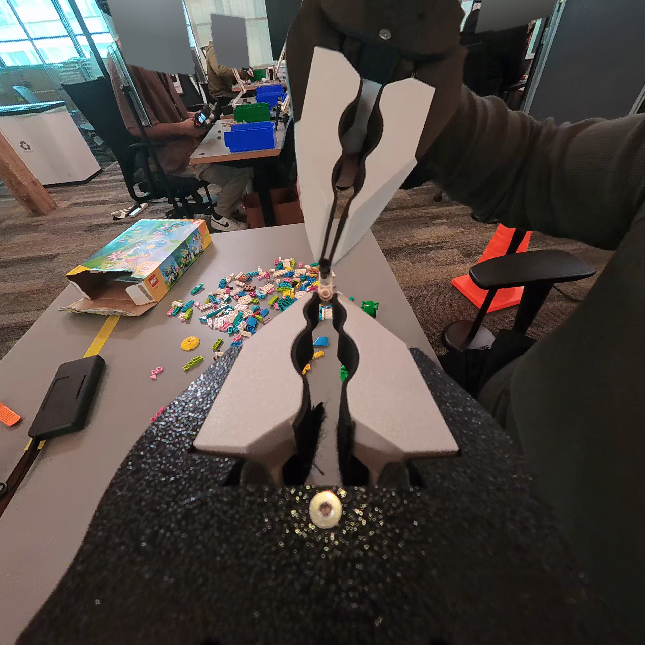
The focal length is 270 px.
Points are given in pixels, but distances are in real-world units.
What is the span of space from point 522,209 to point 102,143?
610.0 cm

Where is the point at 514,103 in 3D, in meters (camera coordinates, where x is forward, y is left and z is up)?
(1.810, -1.282, 1.464)

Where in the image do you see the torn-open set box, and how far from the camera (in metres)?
(139, 265), 0.568 metres

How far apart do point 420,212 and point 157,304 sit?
7.444 ft

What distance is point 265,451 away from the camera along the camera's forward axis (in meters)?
0.066

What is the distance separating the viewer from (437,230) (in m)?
2.060

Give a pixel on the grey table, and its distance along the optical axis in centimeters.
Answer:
(146, 349), 48.4 centimeters

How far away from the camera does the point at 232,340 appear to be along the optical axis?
19.17 inches

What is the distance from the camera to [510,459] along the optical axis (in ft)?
0.204

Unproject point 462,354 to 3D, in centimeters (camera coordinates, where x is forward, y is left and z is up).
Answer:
(54.9, -28.3, -6.6)

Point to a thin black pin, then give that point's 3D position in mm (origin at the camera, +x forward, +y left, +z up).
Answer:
(324, 266), at (131, -1, 27)

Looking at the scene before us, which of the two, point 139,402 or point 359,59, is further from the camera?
point 139,402

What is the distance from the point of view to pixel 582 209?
290 mm

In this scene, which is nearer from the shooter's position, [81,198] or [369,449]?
[369,449]

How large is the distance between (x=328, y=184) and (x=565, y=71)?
0.946 m

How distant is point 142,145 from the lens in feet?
5.486

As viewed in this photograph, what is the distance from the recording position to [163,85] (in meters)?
1.714

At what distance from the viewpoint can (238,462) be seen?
6.2 centimetres

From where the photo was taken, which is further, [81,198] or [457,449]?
[81,198]

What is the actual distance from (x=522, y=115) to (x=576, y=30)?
0.642 meters
